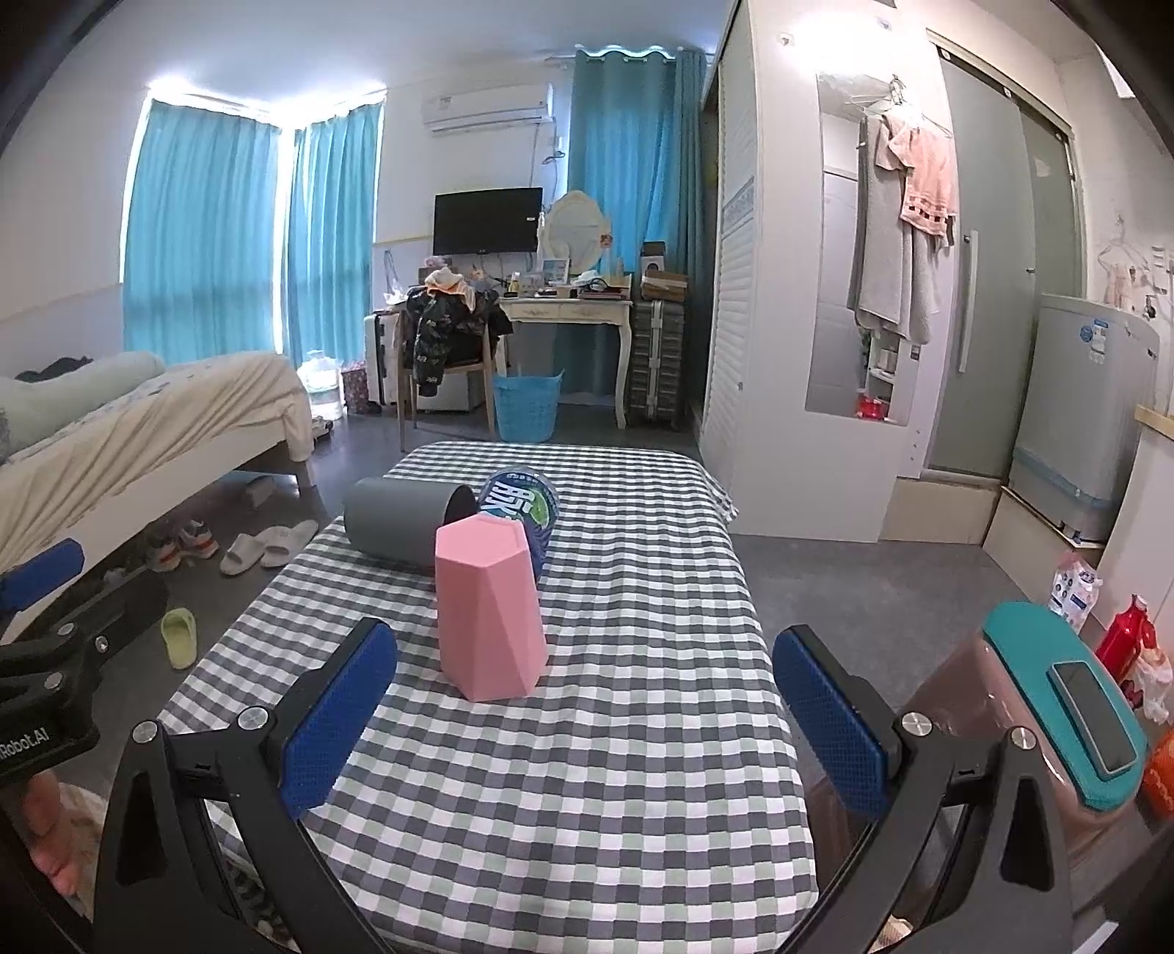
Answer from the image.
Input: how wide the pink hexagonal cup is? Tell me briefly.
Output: The breadth of the pink hexagonal cup is about 0.055m.
